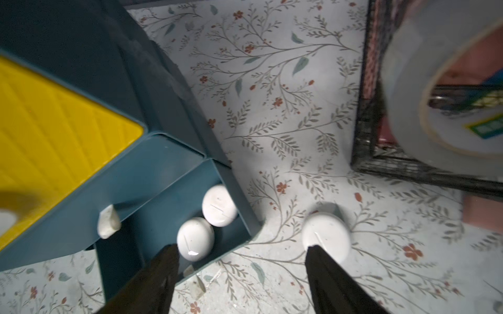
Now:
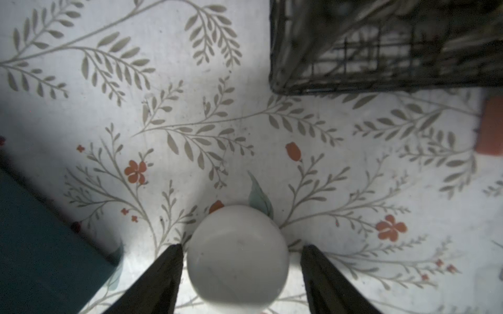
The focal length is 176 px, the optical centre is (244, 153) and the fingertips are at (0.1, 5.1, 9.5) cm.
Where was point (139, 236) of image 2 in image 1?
[274, 217]
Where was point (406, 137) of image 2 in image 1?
[419, 204]
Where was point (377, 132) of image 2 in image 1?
[403, 198]
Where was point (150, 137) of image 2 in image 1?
[291, 175]
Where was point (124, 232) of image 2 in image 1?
[267, 213]
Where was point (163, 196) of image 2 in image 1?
[290, 201]
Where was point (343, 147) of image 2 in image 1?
[384, 201]
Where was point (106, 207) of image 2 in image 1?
[263, 199]
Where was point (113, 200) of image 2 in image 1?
[267, 197]
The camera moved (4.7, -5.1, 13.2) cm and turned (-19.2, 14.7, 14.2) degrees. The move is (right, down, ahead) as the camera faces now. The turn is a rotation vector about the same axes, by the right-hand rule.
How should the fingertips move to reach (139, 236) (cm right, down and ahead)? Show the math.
In image 1: (274, 217)
Lens distortion: small
Without the rotation = (274, 217) rotated by (19.2, -14.7, -14.2) degrees = (235, 152)
Disparity in x = 235 - 139 = 96 px
Pixels from centre = 235 - 244 = -9 px
Depth = (focal length * move right - pixels from centre * move ahead) / disparity = (176 * 4.7 - (-9) * 13.2) / 96 = (827.2 - (-118.8)) / 96 = 946 / 96 = 9.9 cm
Right of the camera ≈ -5.8 cm
Down from the camera ≈ 4.3 cm
Offset = (right, down, depth) - fingertips = (-5.8, 4.3, 9.9) - (0.1, 5.1, 9.5) = (-5.9, -0.8, 0.4) cm
Is that point where the fingertips would close? no
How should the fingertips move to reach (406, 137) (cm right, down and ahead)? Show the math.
In image 1: (419, 204)
Lens distortion: small
Without the rotation = (419, 204) rotated by (19.2, -14.7, -14.2) degrees = (345, 109)
Disparity in x = 345 - 406 = -61 px
Pixels from centre = 345 - 244 = 101 px
Depth = (focal length * move right - pixels from centre * move ahead) / disparity = (176 * 4.7 - 101 * 13.2) / (-61) = (827.2 - 1333.2) / (-61) = -506 / (-61) = 8.3 cm
Right of the camera = (x - centre x) * depth / focal length = (406 - 244) * 8.3 / 176 = 7.6 cm
Down from the camera = (y - centre y) * depth / focal length = (137 - 153) * 8.3 / 176 = -0.8 cm
Offset = (right, down, depth) - fingertips = (7.6, -0.8, 8.3) - (0.1, 5.1, 9.5) = (7.5, -5.9, -1.2) cm
Is that point where the fingertips would close? no
